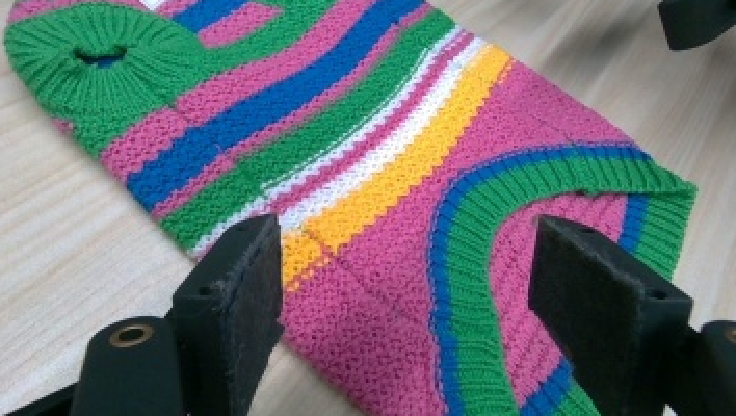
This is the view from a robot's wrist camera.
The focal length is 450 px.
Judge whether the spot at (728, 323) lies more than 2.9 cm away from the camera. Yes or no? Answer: Yes
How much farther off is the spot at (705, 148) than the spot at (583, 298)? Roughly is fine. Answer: 14 cm
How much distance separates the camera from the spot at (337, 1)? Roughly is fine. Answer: 21 cm
